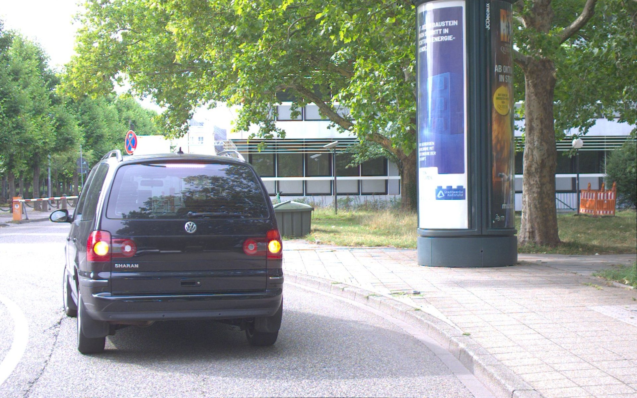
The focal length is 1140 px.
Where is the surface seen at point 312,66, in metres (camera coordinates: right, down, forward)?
(-0.16, -4.64, 41.37)

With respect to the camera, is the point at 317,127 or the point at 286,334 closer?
the point at 286,334

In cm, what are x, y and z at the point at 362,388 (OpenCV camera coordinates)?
(33, 140, 824)

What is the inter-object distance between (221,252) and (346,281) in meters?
6.44

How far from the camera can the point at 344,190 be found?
56.9 meters

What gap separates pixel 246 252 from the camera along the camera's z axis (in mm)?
9126

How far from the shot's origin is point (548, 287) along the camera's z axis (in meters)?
13.9

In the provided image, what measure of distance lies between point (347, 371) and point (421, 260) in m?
9.85

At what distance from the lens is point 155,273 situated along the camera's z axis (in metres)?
8.91

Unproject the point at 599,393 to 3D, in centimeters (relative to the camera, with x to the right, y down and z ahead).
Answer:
(184, 128, 741)

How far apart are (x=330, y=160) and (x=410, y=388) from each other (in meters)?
53.0

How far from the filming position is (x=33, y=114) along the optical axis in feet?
183

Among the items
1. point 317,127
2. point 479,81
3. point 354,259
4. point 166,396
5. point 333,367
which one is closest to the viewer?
point 166,396

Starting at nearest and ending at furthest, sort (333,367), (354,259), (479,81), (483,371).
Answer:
(483,371), (333,367), (479,81), (354,259)

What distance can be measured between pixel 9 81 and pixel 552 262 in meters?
42.1

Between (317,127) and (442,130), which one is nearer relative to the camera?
(442,130)

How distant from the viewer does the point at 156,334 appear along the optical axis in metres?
9.18

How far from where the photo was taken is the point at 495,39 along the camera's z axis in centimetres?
1677

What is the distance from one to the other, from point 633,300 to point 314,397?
5.49 m

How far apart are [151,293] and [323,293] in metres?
6.11

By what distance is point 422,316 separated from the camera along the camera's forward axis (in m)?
11.6

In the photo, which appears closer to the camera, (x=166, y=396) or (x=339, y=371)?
(x=166, y=396)

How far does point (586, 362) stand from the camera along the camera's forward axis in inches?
339
